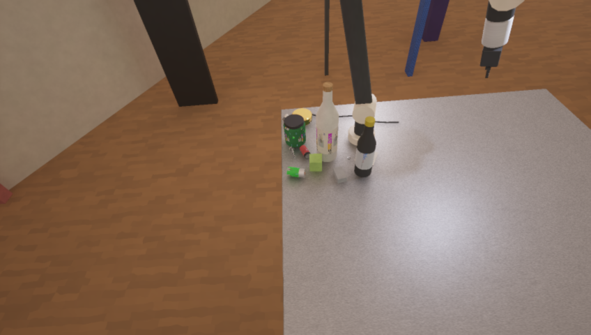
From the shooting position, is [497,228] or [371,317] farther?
[497,228]

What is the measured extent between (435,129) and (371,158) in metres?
0.388

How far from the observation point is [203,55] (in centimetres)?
251.3

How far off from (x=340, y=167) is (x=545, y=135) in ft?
2.601

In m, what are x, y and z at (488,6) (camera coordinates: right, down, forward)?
(0.472, -0.392, 0.728)

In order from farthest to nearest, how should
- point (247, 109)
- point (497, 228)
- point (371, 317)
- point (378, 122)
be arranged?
point (247, 109), point (378, 122), point (497, 228), point (371, 317)

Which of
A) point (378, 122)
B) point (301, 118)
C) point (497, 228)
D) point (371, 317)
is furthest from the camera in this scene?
point (378, 122)

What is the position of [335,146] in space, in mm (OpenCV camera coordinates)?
(143, -76, 1061)

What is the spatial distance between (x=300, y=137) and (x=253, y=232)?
3.130ft

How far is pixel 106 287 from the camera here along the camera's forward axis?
66.97 inches

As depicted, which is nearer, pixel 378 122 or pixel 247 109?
pixel 378 122

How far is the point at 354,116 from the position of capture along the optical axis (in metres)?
1.057

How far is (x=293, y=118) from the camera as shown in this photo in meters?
1.120

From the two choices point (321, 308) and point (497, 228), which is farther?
point (497, 228)

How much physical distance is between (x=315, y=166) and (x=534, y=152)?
0.785m

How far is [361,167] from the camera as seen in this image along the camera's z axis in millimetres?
1007

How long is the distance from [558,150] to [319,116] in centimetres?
87.2

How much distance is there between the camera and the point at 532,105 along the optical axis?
124.4 cm

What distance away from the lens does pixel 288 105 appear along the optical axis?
9.084ft

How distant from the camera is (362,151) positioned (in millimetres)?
955

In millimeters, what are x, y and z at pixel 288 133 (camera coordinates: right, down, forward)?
(-25, -126, 1116)

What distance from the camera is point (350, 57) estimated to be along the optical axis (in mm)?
923

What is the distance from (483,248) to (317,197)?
0.498m
